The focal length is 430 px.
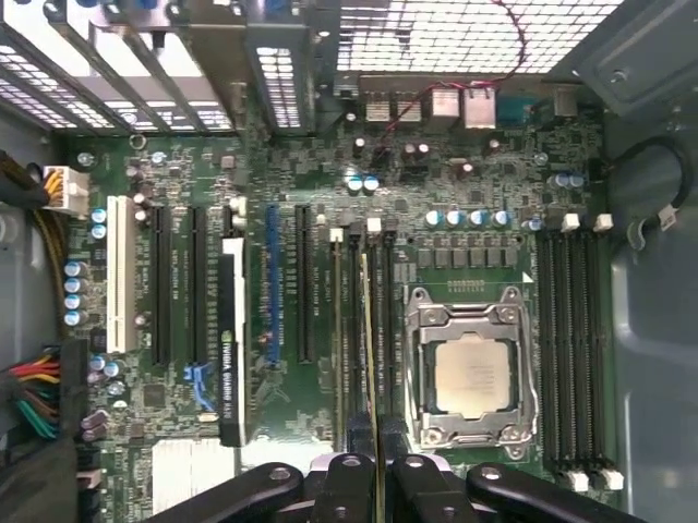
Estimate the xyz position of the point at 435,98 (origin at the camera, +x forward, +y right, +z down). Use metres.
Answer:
(0.232, 0.048, -0.091)

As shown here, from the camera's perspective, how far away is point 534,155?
263mm

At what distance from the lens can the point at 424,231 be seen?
0.257m

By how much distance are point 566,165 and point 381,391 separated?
178 millimetres

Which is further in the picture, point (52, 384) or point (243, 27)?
point (52, 384)

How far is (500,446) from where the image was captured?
25.3cm

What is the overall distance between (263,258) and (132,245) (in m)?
0.085

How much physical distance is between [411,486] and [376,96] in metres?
0.202

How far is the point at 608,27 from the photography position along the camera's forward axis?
0.592ft

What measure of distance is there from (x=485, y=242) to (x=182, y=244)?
0.178m

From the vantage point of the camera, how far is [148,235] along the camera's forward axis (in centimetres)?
24.7

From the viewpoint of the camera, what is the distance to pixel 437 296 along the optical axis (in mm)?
256

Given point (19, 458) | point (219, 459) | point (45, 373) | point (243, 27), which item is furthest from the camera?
point (219, 459)

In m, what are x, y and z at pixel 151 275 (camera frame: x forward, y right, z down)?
(0.245, -0.111, 0.004)

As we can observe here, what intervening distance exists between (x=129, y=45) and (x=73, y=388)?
172 millimetres

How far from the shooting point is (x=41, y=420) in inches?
8.29

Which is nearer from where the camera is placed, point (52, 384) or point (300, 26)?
point (300, 26)

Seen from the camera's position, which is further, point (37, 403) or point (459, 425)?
point (459, 425)

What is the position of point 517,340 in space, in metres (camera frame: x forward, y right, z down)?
(0.252, 0.100, 0.043)

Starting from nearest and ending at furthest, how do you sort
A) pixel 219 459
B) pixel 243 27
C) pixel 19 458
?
pixel 243 27
pixel 19 458
pixel 219 459

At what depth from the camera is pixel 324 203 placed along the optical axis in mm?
255

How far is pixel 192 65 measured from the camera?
0.174 meters

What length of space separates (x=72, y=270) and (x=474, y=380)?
0.767 feet
